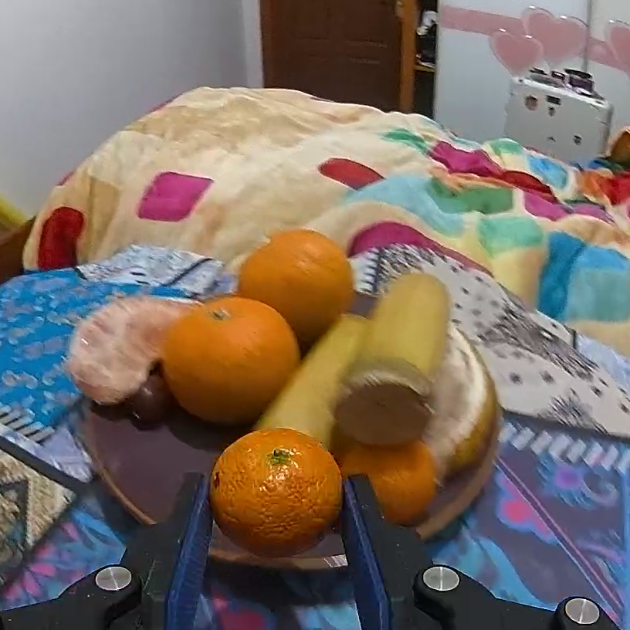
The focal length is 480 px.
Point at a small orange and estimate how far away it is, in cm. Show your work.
Pixel: (274, 494)
Edges: (210, 492), (341, 492)
Span in the image = 341 - 210 = 131 px
Physical span: about 3.1 cm
Depth = focal length * physical span / span in the image = 480 * 3.1 / 131 = 11.4 cm
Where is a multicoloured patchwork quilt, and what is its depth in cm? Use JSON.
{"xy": [604, 260], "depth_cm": 43.1}
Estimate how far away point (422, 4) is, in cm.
143.5
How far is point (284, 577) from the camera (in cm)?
16.8
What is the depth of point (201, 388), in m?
0.205
